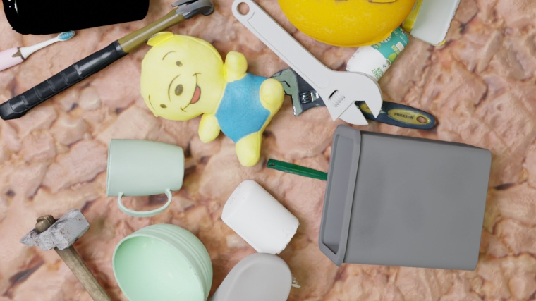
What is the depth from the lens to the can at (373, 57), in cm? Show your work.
Edges: (400, 27), (362, 74)
Actual size across the line of sight ≈ 9.3 cm
Size in pixels = √((400 − 362)² + (74 − 27)²) = 60 px
Focal length ≈ 650 px
Distance from the camera = focal length × actual size ÷ size in pixels = 650 × 9.3 ÷ 60 = 100.8 cm
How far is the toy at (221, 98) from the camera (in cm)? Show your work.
Edges: (147, 41), (275, 114)
Actual size across the line of sight ≈ 21.4 cm
Size in pixels = √((275 − 147)² + (114 − 41)²) = 147 px
Distance from the camera = focal length × actual size ÷ size in pixels = 650 × 21.4 ÷ 147 = 94.6 cm
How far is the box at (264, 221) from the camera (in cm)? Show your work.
Edges: (231, 193), (288, 244)
Actual size across the line of sight ≈ 11.3 cm
Size in pixels = √((288 − 231)² + (244 − 193)²) = 76 px
Distance from the camera = focal length × actual size ÷ size in pixels = 650 × 11.3 ÷ 76 = 96.6 cm
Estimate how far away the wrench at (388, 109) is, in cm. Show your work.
Edges: (270, 77), (434, 128)
Actual size across the line of sight ≈ 26.5 cm
Size in pixels = √((434 − 270)² + (128 − 77)²) = 172 px
Distance from the camera = focal length × actual size ÷ size in pixels = 650 × 26.5 ÷ 172 = 100.1 cm
